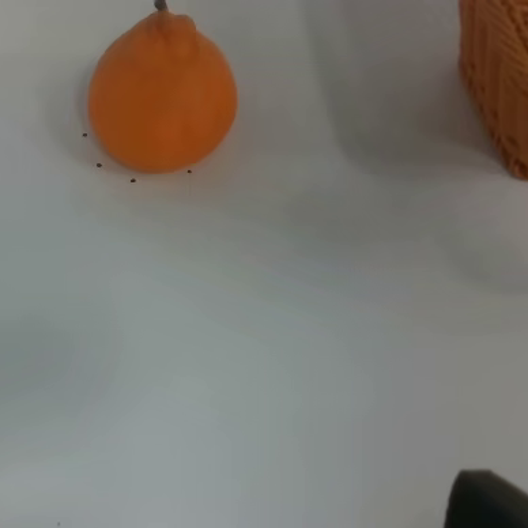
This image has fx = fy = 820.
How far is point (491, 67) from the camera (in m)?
0.445
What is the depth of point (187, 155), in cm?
45.2
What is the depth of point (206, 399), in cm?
39.9
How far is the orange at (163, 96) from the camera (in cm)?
44.5
